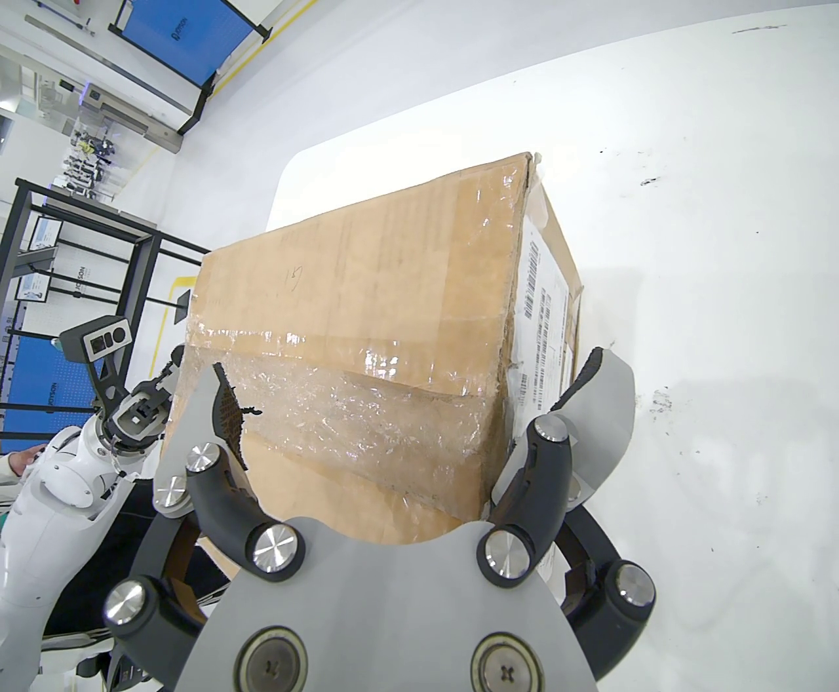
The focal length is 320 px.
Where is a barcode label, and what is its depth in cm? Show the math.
Location: (534, 248)
Endpoints: (528, 318), (535, 243)
Size in the image = √((535 − 528)² + (318 − 243)²) = 75 px
Actual size ≈ 3.1 cm
Depth = focal length × actual size ÷ size in the image = 320 × 3.1 ÷ 75 = 13.2 cm
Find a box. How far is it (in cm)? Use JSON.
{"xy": [394, 335], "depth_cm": 14.3}
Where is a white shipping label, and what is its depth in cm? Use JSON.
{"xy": [534, 375], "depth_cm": 13.7}
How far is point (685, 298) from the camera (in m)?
0.199
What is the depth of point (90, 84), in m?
2.946
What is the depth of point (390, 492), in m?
0.133
